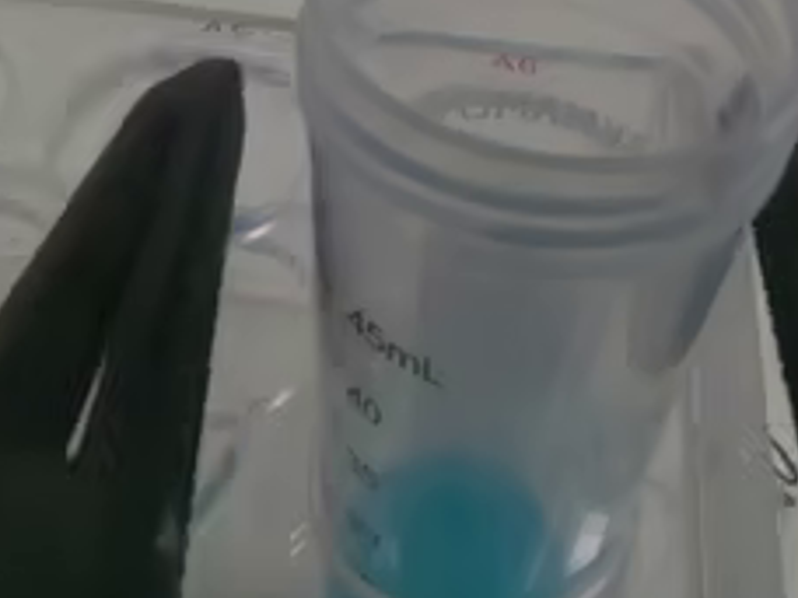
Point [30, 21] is 0.0 centimetres above the table.
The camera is 16.6 centimetres above the table.
